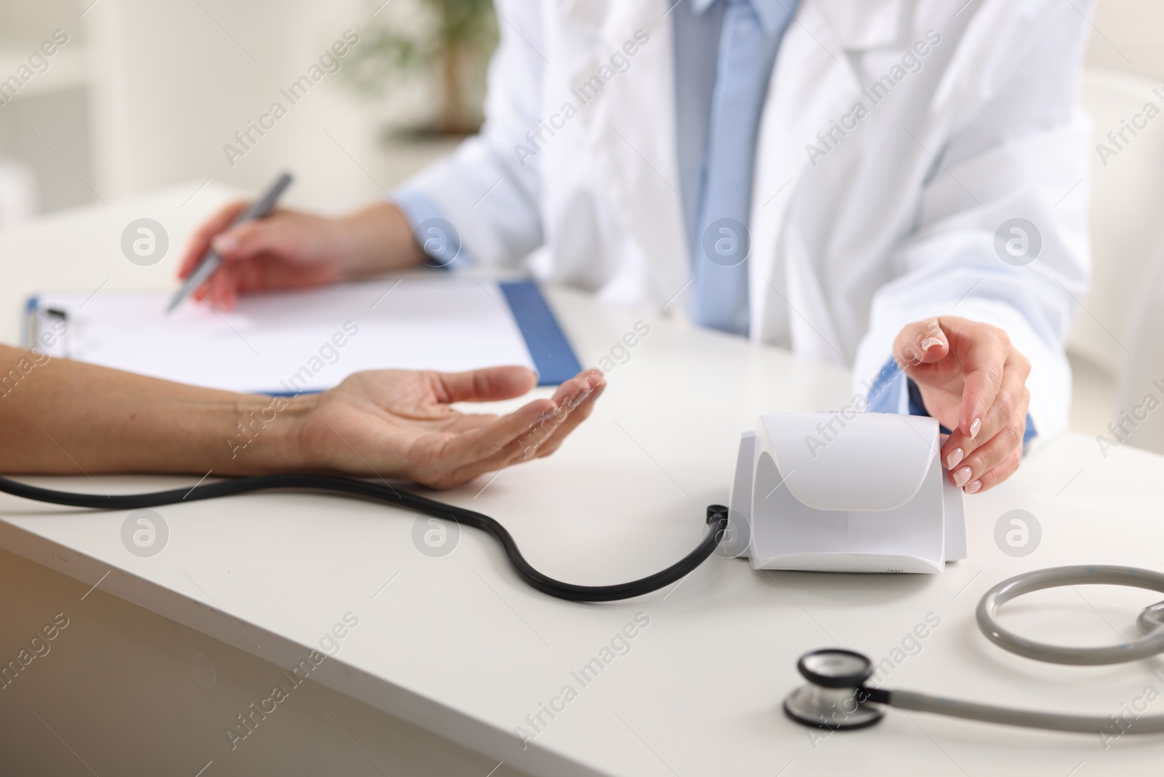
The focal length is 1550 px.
<question>Tell me the distance from the viewpoint to the clipboard near (x=313, y=332).
[1] 2108 mm
[2] 977 mm</question>
<answer>[2]</answer>
<question>depth of the black pen near (x=214, y=256)
[1] 601 mm
[2] 1034 mm
[3] 1778 mm</question>
<answer>[2]</answer>
<question>If I drew a straight line from the clipboard near (x=313, y=332) to the black pen near (x=214, y=256), how long would it be?
[1] 108 mm
[2] 54 mm
[3] 27 mm</question>
<answer>[1]</answer>
